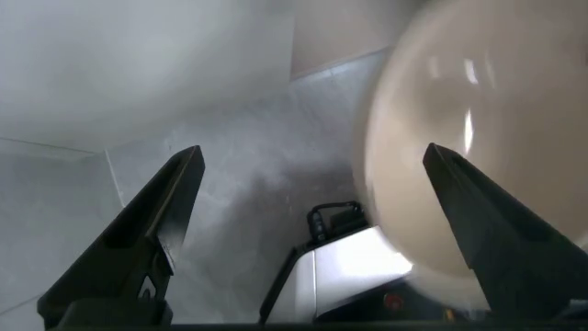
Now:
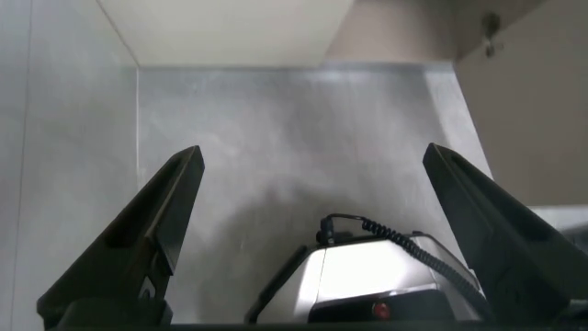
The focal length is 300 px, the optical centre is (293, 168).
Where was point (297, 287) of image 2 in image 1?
[293, 292]
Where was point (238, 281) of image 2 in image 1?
[253, 281]
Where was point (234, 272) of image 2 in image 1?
[247, 273]
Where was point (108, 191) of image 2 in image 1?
[90, 233]
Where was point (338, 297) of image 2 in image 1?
[341, 295]
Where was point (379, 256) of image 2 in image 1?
[379, 242]
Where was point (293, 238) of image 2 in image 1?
[299, 226]
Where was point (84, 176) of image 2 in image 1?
[51, 231]
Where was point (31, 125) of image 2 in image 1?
out of view
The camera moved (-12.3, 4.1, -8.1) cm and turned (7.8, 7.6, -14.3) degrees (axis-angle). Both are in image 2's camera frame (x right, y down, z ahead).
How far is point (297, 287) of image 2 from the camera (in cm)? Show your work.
Match in image 1: (293, 292)
Lens distortion: small
Without the rotation = (293, 292) rotated by (-7.8, -7.6, 14.3) degrees = (213, 336)
Shift in x = 213 - 297 = -84 px
Pixels from centre = 213 - 293 = -80 px
Depth = (focal length * move right - pixels from centre * move ahead) / shift = (300 * (-12.3) - (-80) * (-8.1)) / (-84) = (-3690 - 648) / (-84) = -4338 / (-84) = 51.6 cm
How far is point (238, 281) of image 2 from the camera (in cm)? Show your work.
Match in image 1: (253, 281)
Lens distortion: small
Without the rotation = (253, 281) rotated by (-7.8, -7.6, 14.3) degrees = (173, 315)
Shift in x = 173 - 238 = -65 px
Pixels from centre = 173 - 293 = -120 px
Depth = (focal length * move right - pixels from centre * move ahead) / shift = (300 * (-12.3) - (-120) * (-8.1)) / (-65) = (-3690 - 972) / (-65) = -4662 / (-65) = 71.7 cm
